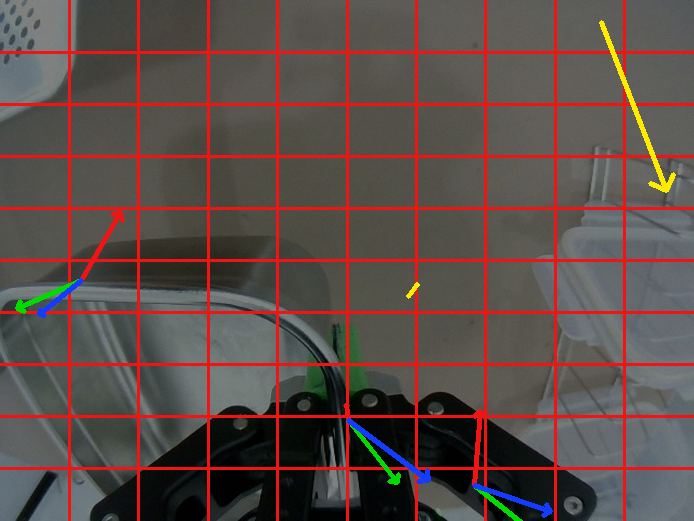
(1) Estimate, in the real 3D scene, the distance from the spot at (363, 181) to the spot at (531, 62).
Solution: 14.4 centimetres
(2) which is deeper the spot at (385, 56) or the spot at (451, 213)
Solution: The spot at (451, 213)
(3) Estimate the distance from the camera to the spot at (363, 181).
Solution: 25.6 centimetres
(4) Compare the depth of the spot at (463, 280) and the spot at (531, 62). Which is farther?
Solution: The spot at (463, 280)
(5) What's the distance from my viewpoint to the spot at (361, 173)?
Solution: 25.3 centimetres
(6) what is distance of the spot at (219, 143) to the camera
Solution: 24.7 centimetres
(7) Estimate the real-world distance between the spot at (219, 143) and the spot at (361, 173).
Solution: 9.8 centimetres
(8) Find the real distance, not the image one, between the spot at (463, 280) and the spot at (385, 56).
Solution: 16.5 centimetres
